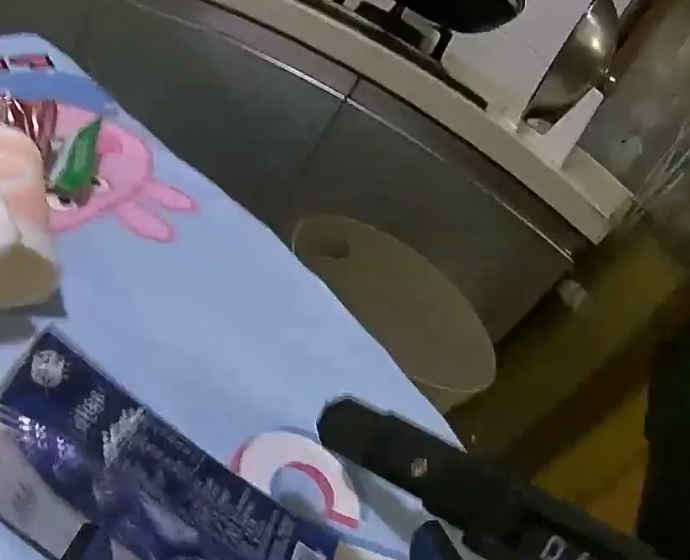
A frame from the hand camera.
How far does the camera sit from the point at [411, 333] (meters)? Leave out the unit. 0.537
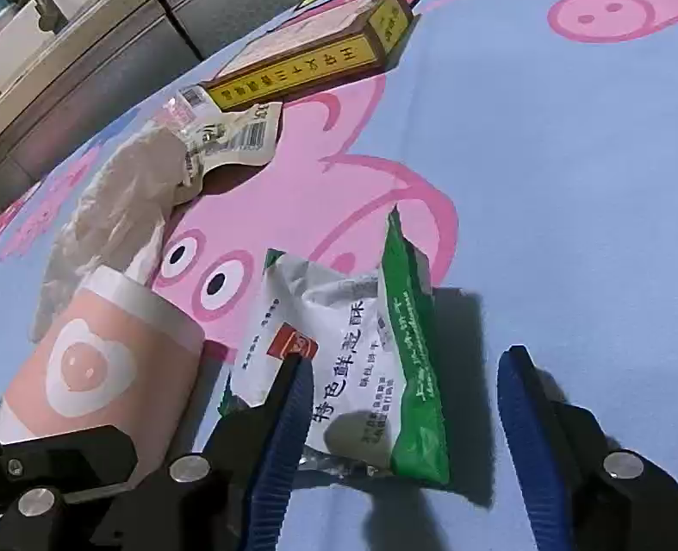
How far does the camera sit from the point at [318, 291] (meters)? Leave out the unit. 0.152
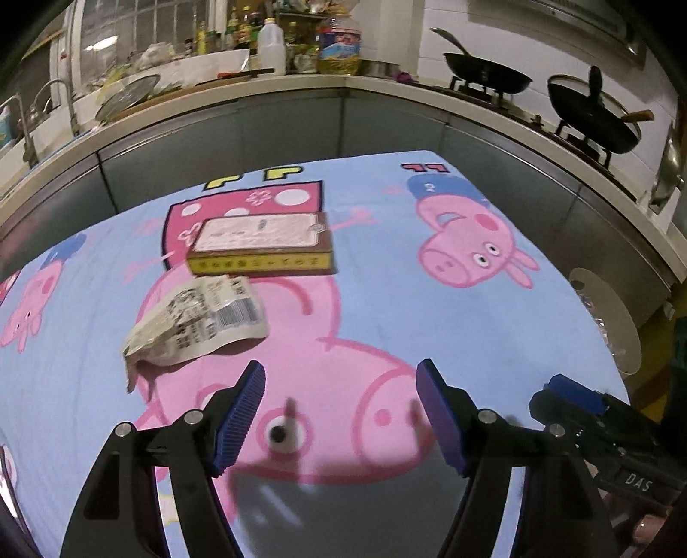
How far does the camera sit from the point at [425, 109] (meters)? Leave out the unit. 0.558
